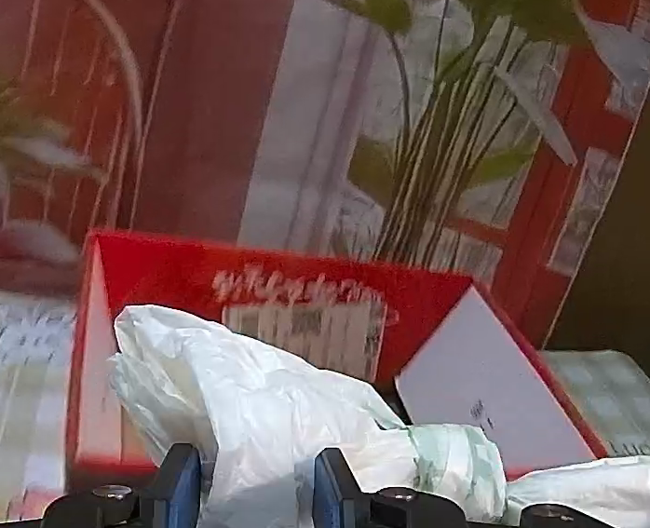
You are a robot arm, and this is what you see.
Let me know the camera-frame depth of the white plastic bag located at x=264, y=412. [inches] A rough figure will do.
About 6 inches
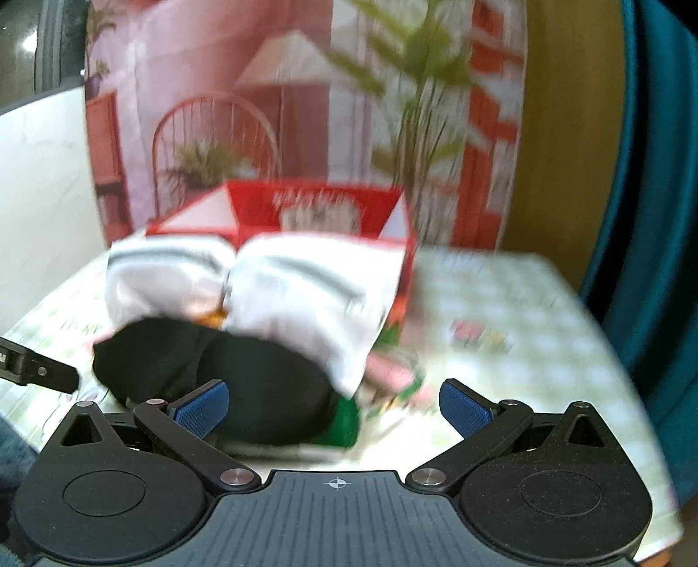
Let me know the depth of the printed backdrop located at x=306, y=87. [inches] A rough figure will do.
About 23 inches
